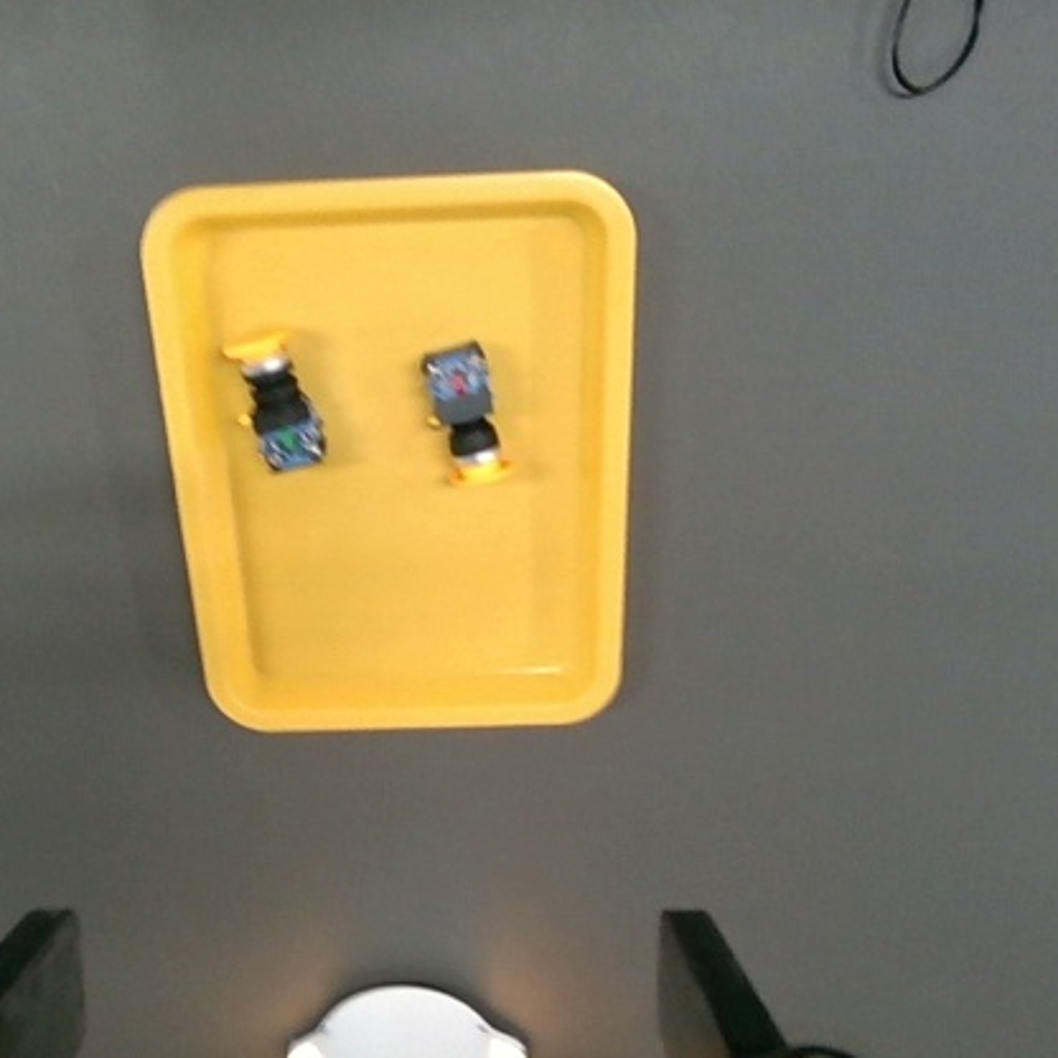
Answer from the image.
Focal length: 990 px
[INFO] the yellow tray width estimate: 26 cm
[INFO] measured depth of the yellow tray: 64 cm
